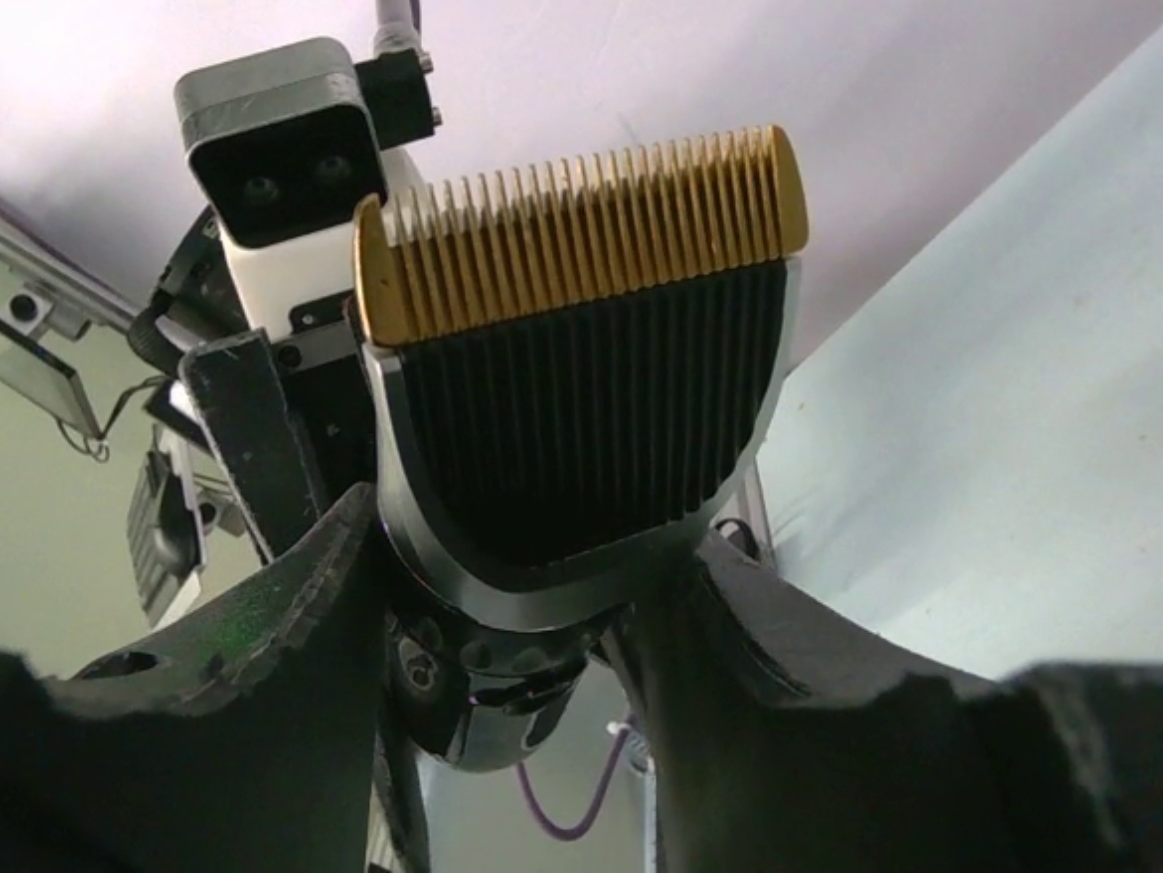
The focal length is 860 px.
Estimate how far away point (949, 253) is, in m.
0.598
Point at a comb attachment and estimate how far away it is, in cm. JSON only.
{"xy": [509, 245], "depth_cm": 7.2}
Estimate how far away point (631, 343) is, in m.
0.077
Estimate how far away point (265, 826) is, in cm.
7.0
